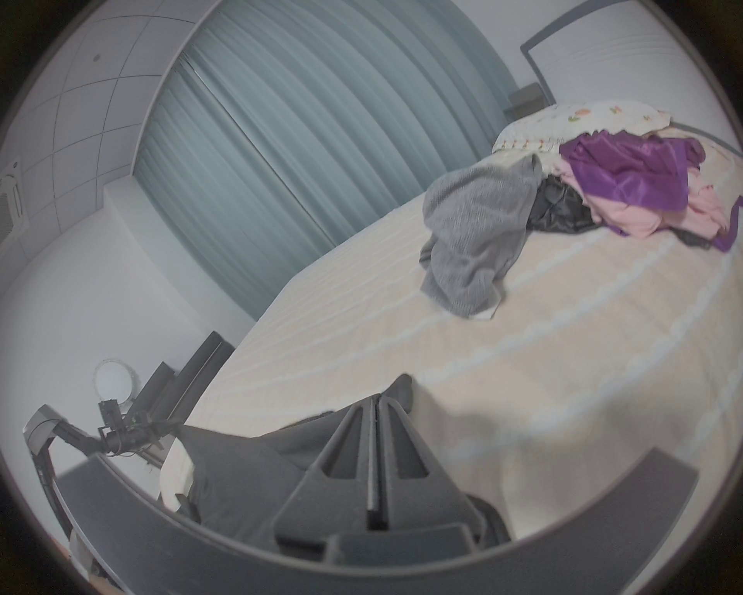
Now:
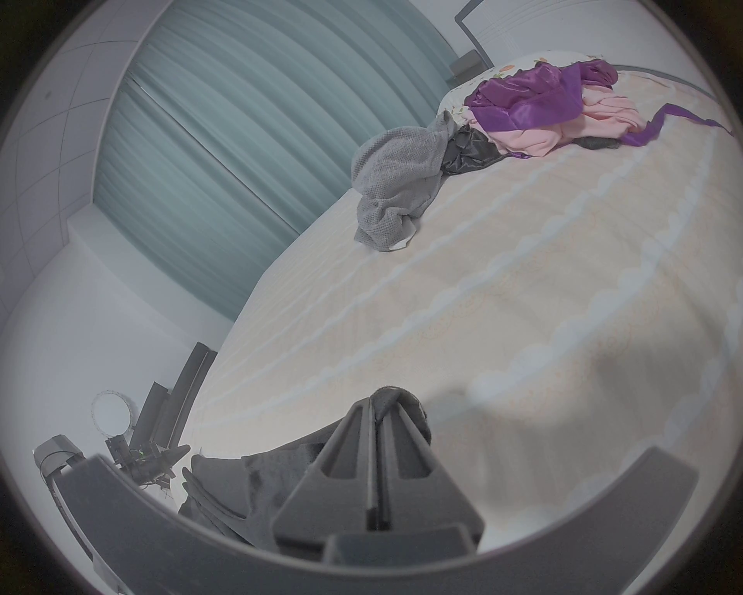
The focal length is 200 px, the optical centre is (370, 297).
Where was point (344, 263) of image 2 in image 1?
[400, 311]
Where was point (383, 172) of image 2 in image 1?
[472, 220]
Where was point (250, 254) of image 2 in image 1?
[281, 256]
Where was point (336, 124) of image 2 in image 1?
[388, 140]
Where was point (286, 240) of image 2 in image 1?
[321, 248]
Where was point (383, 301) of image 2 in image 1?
[464, 393]
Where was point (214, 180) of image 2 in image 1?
[257, 177]
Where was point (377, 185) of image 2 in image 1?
[467, 237]
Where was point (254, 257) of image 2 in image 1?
[285, 259]
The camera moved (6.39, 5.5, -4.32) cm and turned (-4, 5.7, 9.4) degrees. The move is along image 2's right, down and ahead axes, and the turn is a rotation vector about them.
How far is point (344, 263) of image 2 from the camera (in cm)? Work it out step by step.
Match in image 1: (400, 311)
Lens distortion: small
Corrected for the turn = (400, 311) rotated by (4, -5.7, -9.4) degrees = (381, 294)
Disparity in x = 381 - 344 = 37 px
Pixels from centre = 381 - 370 = 11 px
Depth = (focal length * move right - pixels from centre * move ahead) / disparity = (200 * 6.39 - 11 * (-4.32)) / 37 = (1278 - (-47.52)) / 37 = 1325.52 / 37 = 35.8 cm
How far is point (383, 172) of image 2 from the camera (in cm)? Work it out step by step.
Match in image 1: (472, 220)
Lens distortion: too large to triangulate
Depth ≈ 26.0 cm
